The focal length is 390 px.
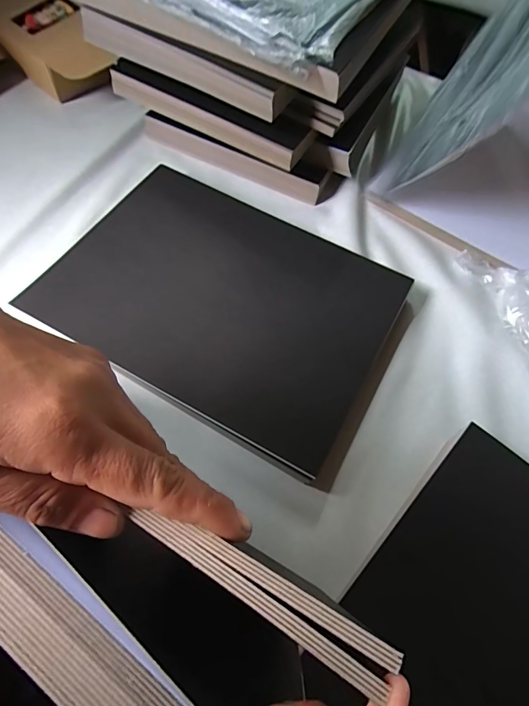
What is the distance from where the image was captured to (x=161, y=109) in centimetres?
77.0

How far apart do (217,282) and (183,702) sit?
1.915ft

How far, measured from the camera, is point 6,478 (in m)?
0.12

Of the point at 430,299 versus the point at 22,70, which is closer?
the point at 430,299

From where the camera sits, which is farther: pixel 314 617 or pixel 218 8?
pixel 218 8

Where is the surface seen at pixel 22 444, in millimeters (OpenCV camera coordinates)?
(-74, 29, 116)

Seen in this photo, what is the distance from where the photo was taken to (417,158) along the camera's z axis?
695mm

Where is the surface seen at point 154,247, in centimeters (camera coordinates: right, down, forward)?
(-18.5, -17.1, 67.1)

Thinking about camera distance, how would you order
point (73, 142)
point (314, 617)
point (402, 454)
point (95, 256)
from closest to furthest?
point (314, 617) → point (402, 454) → point (95, 256) → point (73, 142)

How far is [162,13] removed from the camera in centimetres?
65.2

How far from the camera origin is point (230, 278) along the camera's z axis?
65.4cm

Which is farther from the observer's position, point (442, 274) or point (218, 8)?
point (442, 274)

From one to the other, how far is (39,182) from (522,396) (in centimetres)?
89.5

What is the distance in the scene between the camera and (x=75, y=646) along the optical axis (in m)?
0.12

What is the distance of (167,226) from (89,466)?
619 millimetres

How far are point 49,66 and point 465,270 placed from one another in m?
0.88

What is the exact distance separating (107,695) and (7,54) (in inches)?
45.48

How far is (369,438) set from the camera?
54.9 cm

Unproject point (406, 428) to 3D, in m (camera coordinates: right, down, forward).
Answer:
(0.210, 0.116, 0.571)

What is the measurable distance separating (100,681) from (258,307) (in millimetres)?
559

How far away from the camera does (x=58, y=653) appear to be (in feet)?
0.39

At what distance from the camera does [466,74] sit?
2.175 feet

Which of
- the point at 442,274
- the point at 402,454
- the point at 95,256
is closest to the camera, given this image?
the point at 402,454
